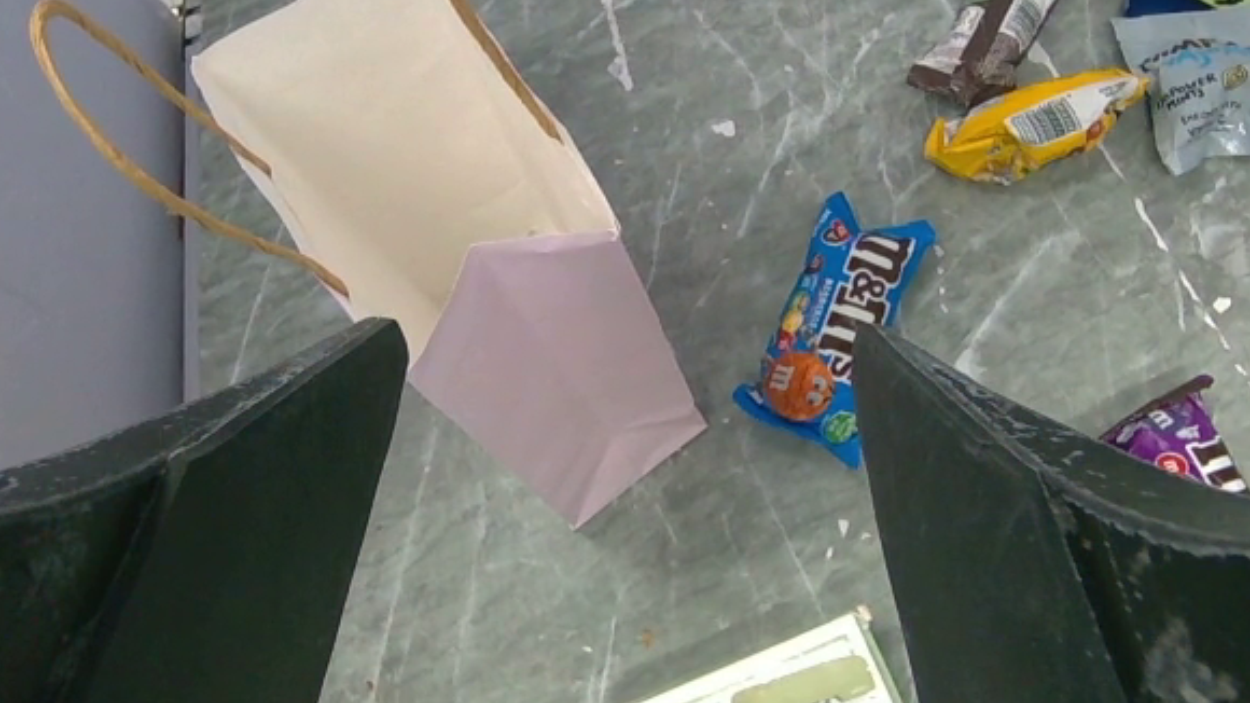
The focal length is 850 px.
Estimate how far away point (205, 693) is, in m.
0.09
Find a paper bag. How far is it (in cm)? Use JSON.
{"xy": [432, 193], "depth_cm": 40.1}
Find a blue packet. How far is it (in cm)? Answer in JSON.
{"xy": [858, 270], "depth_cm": 39.8}
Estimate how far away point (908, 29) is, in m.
0.49
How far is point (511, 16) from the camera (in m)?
0.55
